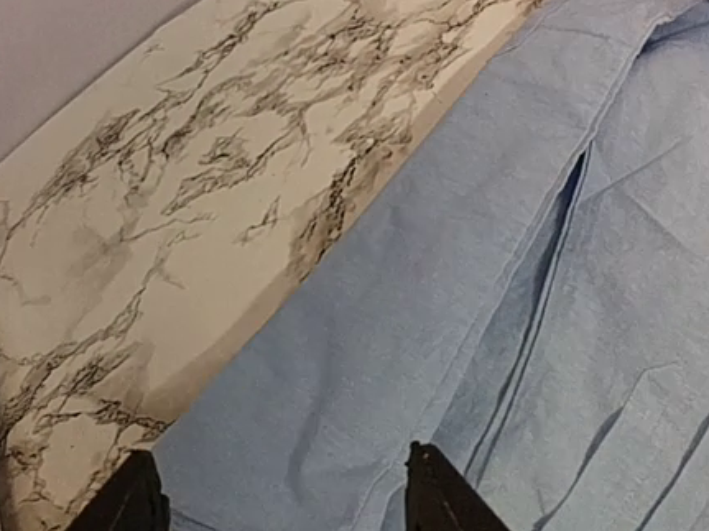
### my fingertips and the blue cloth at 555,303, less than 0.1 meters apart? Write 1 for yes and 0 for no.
0

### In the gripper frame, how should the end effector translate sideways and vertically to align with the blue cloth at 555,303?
right 0.133 meters, down 0.065 meters

